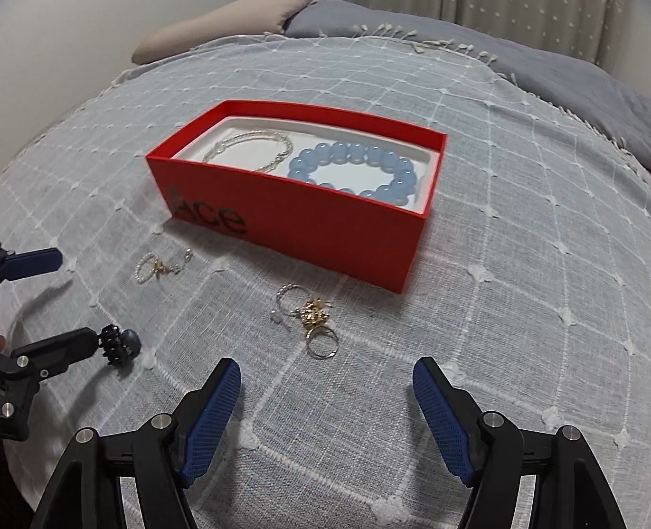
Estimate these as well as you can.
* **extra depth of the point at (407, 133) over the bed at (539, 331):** 0.039 m
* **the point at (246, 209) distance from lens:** 0.159 m
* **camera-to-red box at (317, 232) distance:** 0.149 m
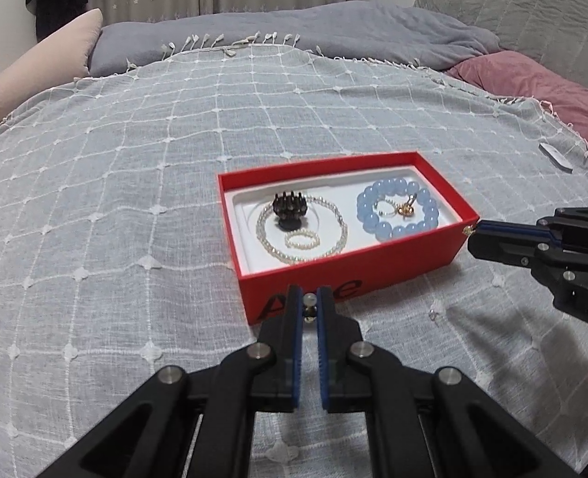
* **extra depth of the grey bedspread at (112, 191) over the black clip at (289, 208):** 0.068 m
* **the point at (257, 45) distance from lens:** 0.611 m
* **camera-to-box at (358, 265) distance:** 0.166 m
